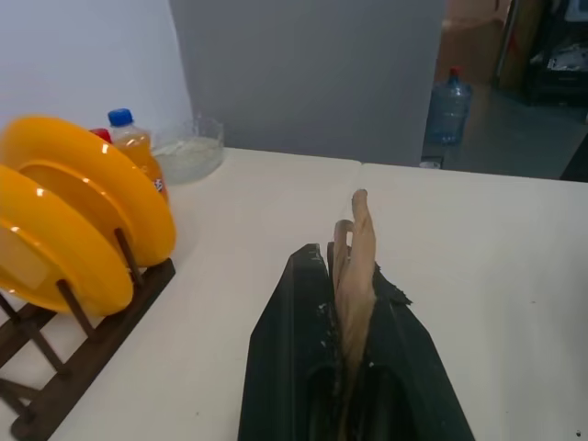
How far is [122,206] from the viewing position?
341 mm

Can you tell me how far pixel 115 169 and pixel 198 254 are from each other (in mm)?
165

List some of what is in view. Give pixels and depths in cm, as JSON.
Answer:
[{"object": "handle", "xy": [354, 276], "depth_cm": 7.4}]

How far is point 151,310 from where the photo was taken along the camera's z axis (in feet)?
1.252

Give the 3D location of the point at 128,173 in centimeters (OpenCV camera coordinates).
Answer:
(-14.8, -4.6, 32.8)

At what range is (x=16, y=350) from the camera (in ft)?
1.127

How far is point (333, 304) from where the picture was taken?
69 millimetres

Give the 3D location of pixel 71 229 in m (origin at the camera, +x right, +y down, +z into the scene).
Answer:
(-0.167, 0.004, 0.274)

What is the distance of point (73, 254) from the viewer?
282mm

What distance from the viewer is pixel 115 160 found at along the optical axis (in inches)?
12.62

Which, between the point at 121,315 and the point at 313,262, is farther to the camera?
the point at 121,315

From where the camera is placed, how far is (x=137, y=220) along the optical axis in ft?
1.156

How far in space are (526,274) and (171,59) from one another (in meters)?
0.732

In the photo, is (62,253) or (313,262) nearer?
(313,262)

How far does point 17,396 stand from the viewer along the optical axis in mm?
305

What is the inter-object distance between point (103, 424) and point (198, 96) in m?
0.706

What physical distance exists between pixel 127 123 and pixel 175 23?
0.412 m

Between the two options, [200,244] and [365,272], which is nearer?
[365,272]
